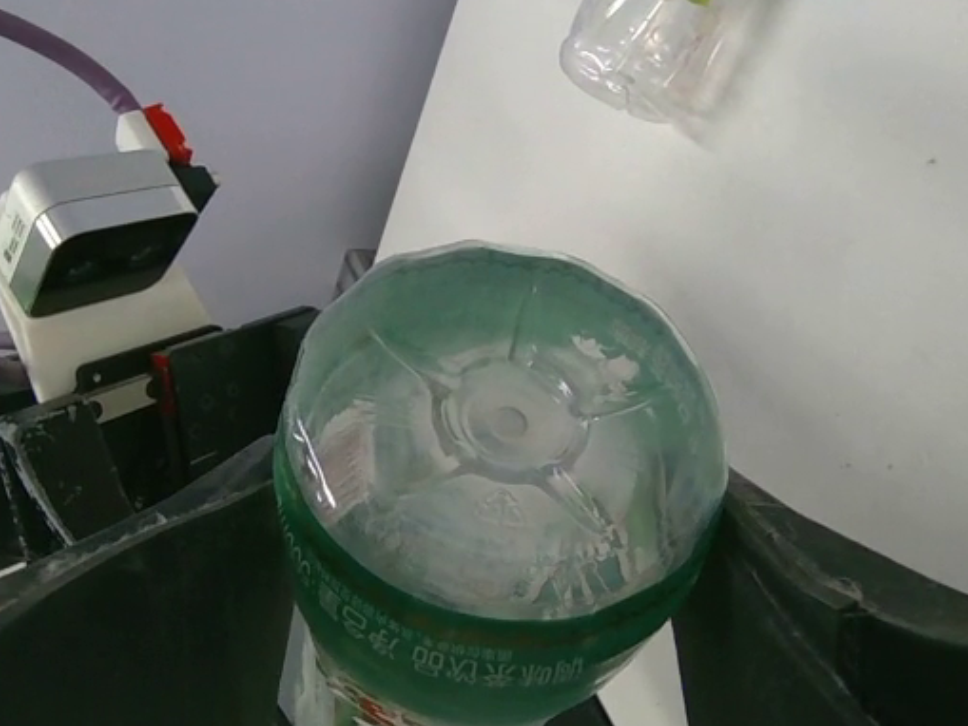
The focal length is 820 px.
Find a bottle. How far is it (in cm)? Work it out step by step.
Location: (501, 458)
Endpoints: (284, 527), (714, 527)
Size in the image = 714 - 284 = 430 px
Real size ≈ 5.5 cm
Distance from the camera = focal length · real size / size in the image = 820 · 5.5 / 430 = 10.5 cm
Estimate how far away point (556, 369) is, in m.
0.111
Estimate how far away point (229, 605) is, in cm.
10.1
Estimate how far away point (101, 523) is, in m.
0.215
